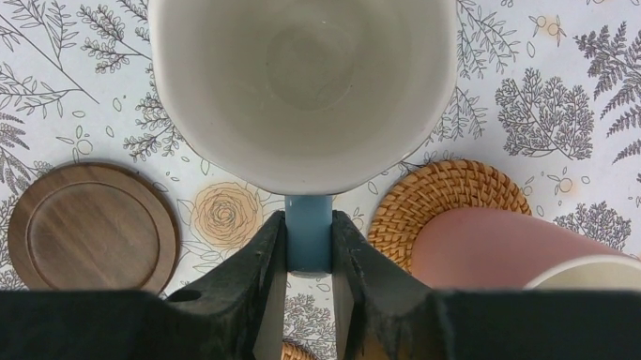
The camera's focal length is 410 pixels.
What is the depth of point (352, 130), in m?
0.124
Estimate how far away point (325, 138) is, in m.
0.124
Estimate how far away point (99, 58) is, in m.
0.212
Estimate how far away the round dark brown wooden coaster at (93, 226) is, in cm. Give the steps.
Real span ≈ 8.8 cm
Edges: (10, 224), (177, 229)
Span in pixels = √((177 − 10)² + (229 − 224)²) = 167 px
Distance from the camera = focal length × real span ÷ span in pixels = 410 × 8.8 ÷ 167 = 21.6 cm
